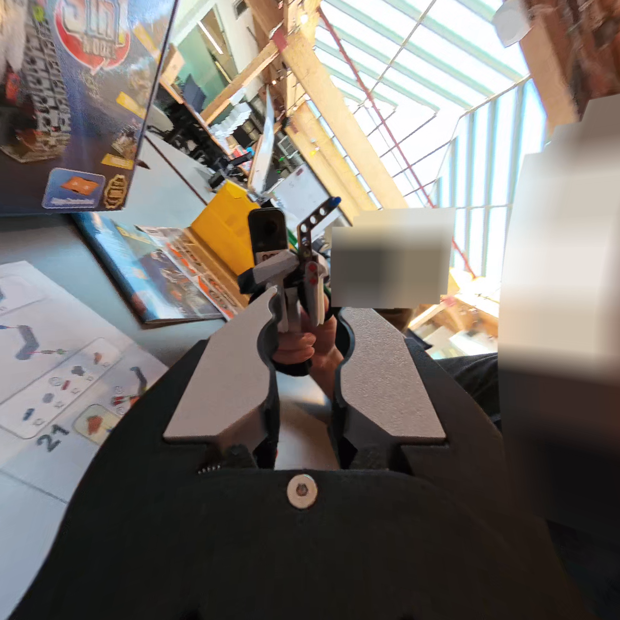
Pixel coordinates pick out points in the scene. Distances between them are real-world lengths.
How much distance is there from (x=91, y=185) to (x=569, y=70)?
3.014 m

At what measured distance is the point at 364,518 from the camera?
47 millimetres

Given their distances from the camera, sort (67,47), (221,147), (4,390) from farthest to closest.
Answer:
(221,147)
(67,47)
(4,390)

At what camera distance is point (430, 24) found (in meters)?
4.577

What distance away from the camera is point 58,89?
0.139 metres

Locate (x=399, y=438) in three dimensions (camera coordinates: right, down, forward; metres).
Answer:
(0.022, 0.031, 0.063)

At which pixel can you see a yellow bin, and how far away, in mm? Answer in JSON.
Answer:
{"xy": [221, 224], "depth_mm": 454}

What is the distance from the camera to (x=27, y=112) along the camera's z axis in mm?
129

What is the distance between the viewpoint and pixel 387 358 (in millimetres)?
86

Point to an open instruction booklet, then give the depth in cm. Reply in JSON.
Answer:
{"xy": [50, 369], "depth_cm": 13.2}

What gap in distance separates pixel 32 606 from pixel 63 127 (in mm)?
213

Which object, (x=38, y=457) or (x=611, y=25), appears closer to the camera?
(x=38, y=457)

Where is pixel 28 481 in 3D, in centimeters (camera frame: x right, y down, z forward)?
(-10.8, 6.6, 9.9)

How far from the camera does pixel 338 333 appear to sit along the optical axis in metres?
0.106

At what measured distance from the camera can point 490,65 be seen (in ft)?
14.352

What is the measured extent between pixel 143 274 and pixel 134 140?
113 mm

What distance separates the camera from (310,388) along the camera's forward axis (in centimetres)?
42.2

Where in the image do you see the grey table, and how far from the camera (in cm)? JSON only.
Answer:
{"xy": [50, 241], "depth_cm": 18.7}

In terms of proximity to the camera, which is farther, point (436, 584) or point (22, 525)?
point (22, 525)

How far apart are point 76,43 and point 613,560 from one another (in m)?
0.528
